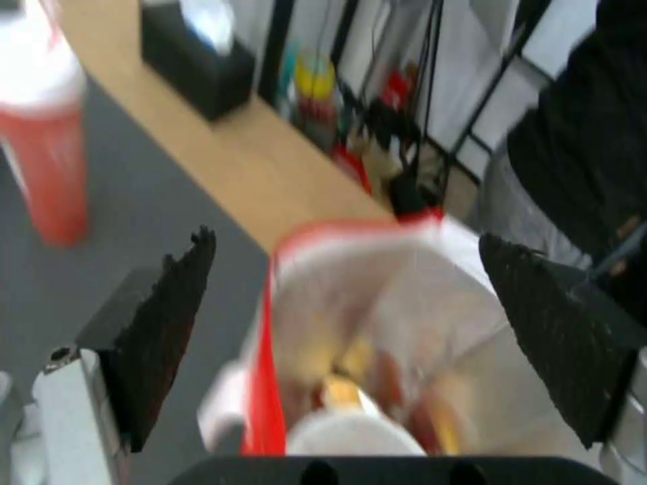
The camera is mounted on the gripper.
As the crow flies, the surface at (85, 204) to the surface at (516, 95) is 269.2 centimetres.
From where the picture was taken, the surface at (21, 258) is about 40.7 centimetres away.
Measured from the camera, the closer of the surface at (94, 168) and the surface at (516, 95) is the surface at (94, 168).
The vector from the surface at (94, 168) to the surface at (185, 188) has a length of 13.2 centimetres.
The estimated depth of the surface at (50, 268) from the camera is 41.3 centimetres.
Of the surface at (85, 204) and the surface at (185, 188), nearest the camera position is the surface at (85, 204).
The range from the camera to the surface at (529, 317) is 9.7 centimetres.
